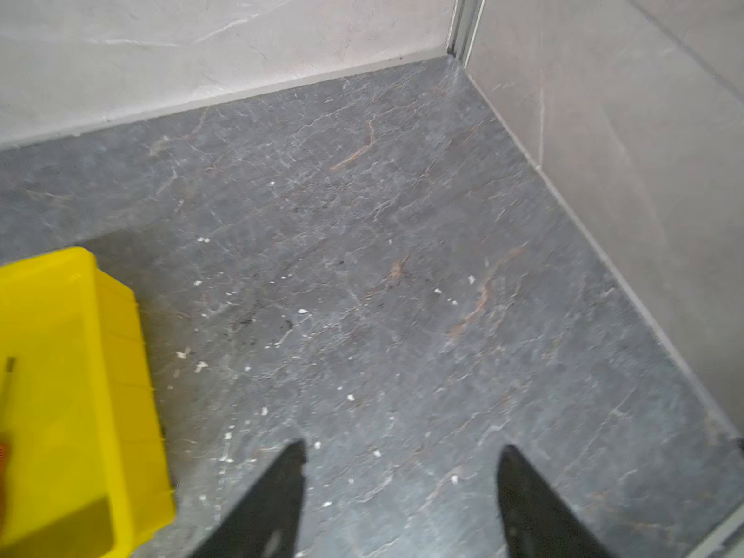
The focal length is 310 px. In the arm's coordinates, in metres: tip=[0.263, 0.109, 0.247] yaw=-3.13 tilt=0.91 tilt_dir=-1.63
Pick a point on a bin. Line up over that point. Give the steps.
Bin: at (72, 366)
Where the gripper would land: (378, 440)
Error right in the picture ≈ -0.297 m
Error up in the picture ≈ 0.062 m
Picture right, in the arm's axes = (cos(yaw), sin(yaw)) = (cos(-3.13), sin(-3.13)) = (-1.000, -0.012)
Picture up, in the arm's axes = (-sin(yaw), cos(yaw)) = (0.012, -1.000)
Move = error right · picture right + error up · picture up = -0.297 · (-1.000, -0.012) + 0.062 · (0.012, -1.000) = (0.298, -0.058) m
Goal = tip + move = (0.263, 0.109) + (0.298, -0.058) = (0.561, 0.051) m
Length of the move = √(0.298² + (-0.058)²) = 0.304 m
Lined up before moving (within 0.02 m)? 0.304 ≥ 0.02, so no
